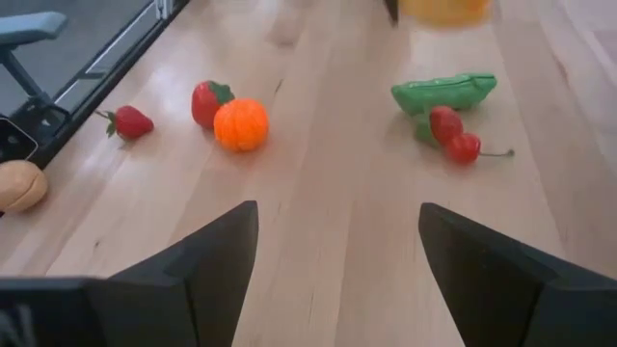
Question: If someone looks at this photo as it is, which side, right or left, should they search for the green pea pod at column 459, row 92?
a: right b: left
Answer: a

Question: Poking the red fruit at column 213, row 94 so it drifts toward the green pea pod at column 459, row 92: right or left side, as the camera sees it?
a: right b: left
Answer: b

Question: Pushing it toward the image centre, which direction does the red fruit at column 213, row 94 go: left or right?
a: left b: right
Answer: b

